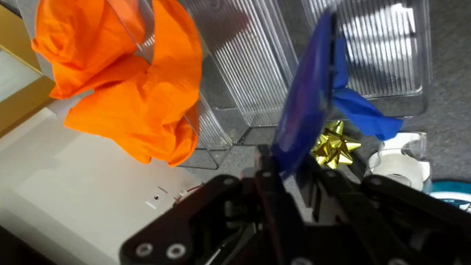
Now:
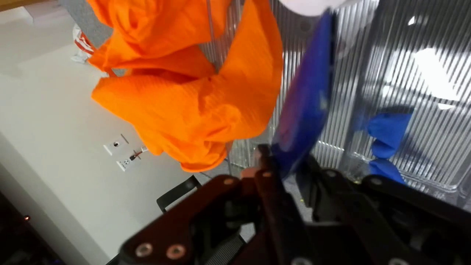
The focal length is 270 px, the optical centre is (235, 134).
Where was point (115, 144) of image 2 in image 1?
[156, 197]
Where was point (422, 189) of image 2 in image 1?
[395, 106]
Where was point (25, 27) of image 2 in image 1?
[51, 122]
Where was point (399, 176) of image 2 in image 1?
[359, 99]
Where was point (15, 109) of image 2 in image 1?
[62, 195]
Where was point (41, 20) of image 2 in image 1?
[62, 111]
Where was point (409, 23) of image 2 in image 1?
out of view
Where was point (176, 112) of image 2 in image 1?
[127, 108]
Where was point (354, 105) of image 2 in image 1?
[297, 54]
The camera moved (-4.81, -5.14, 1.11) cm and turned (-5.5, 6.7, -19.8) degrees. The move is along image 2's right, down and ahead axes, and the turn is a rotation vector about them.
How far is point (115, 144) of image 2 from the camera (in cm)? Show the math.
In image 1: (156, 197)
Lens distortion: small
Without the rotation = (156, 197) rotated by (5.5, -6.7, 19.8) degrees = (109, 136)
Disparity in y = 136 - 144 = -8 px, too small to triangulate
Depth by eye: about 183.7 cm
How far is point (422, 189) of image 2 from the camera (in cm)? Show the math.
In image 1: (395, 106)
Lens distortion: small
Without the rotation = (395, 106) rotated by (5.5, -6.7, 19.8) degrees = (360, 130)
Disparity in x = 360 - 422 = -62 px
Pixels from centre = 360 - 235 = 125 px
Depth = (focal length * move right - pixels from centre * move ahead) / disparity = (270 * (-4.81) - 125 * 1.11) / (-62) = (-1298.7 - 138.75) / (-62) = -1437.45 / (-62) = 23.2 cm
